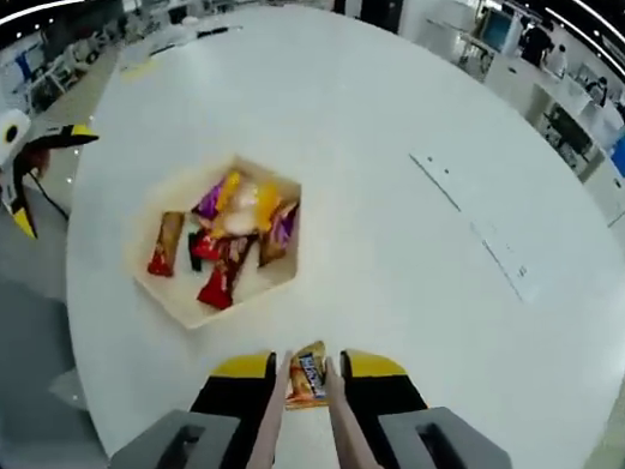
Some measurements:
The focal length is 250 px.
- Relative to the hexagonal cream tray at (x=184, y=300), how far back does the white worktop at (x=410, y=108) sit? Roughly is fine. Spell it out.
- Twenty-two centimetres
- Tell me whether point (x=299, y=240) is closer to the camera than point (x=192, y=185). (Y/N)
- Y
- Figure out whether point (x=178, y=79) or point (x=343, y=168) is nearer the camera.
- Point (x=343, y=168)
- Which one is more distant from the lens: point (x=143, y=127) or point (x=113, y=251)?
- Point (x=143, y=127)
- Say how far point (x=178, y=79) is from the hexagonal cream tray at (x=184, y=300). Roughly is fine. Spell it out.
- Sixty-one centimetres
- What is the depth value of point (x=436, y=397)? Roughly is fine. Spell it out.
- Twenty centimetres
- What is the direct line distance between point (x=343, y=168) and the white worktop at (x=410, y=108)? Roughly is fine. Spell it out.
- Twenty-six centimetres
